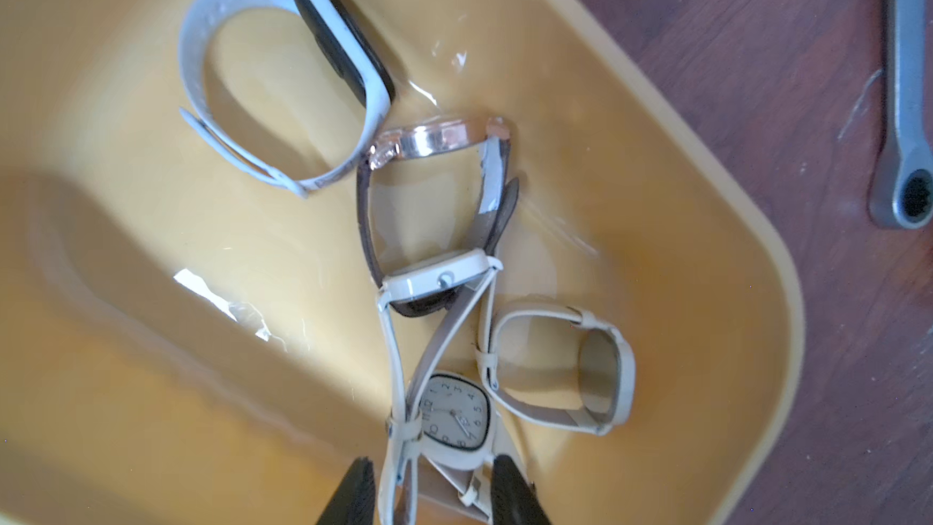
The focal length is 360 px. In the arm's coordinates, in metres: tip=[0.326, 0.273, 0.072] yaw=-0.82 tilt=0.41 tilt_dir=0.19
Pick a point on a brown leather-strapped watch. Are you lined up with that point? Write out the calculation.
Brown leather-strapped watch: at (440, 135)
Spot straight below the gripper: (425, 436)
Error right in the image ~ 0.007 m
Error up in the image ~ 0.090 m
Image right, in the arm's axes = (cos(yaw), sin(yaw)) = (cos(-0.82), sin(-0.82)) = (0.682, -0.731)
Image up, in the arm's axes = (-sin(yaw), cos(yaw)) = (0.731, 0.682)
Move = error right * image right + error up * image up = 0.007 * (0.682, -0.731) + 0.090 * (0.731, 0.682) = (0.071, 0.056) m
New position = tip + move = (0.326, 0.273) + (0.071, 0.056) = (0.397, 0.329) m
Distance to move = sqrt(0.071**2 + 0.056**2) = 0.090 m
Lined up (within 0.02 m)? 0.090 >= 0.02, so no
